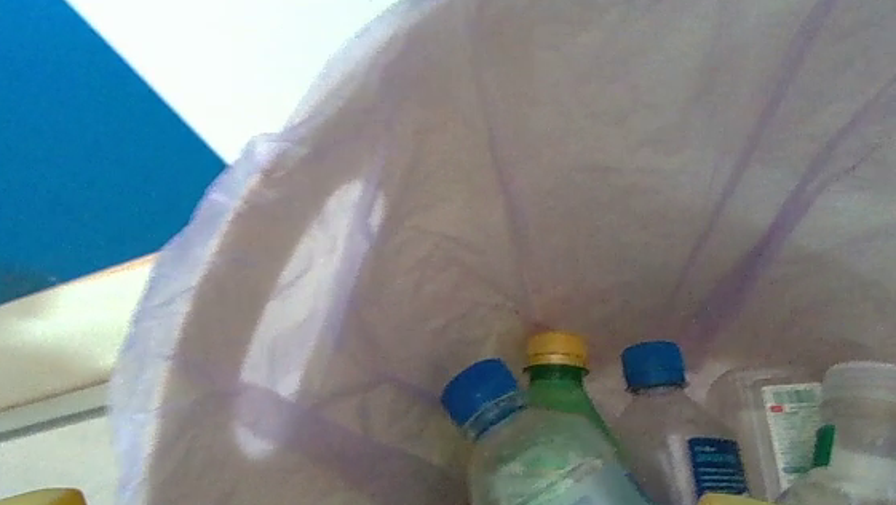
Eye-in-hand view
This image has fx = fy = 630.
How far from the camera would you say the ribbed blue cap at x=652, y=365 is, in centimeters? 32.9 centimeters
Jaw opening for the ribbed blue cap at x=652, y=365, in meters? 0.029 meters
